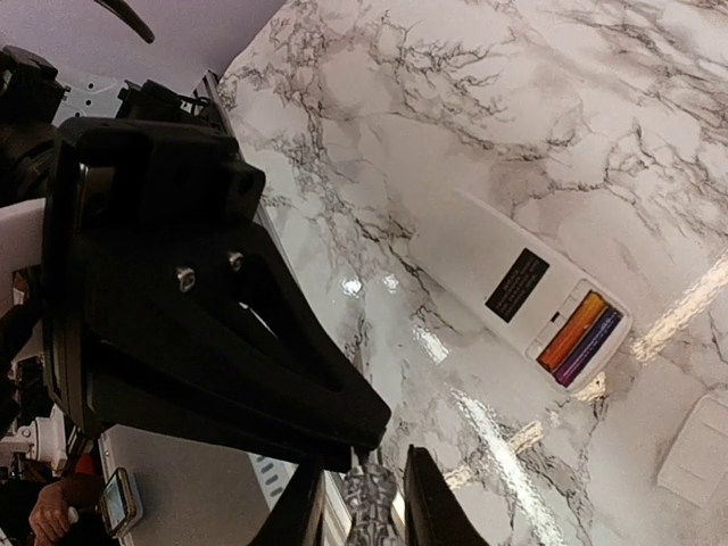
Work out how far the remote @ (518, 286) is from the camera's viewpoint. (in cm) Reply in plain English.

The z-distance from the camera to the remote @ (518, 286) is 19.0 cm.

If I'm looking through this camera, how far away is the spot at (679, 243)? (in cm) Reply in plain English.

From the lens, the spot at (679, 243) is about 15.3 cm away.

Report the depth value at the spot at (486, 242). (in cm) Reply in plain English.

The spot at (486, 242) lies at roughly 20.6 cm from the camera.

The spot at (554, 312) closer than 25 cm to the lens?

Yes

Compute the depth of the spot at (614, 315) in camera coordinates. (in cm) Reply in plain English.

The spot at (614, 315) sits 15.9 cm from the camera.

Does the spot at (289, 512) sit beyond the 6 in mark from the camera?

No

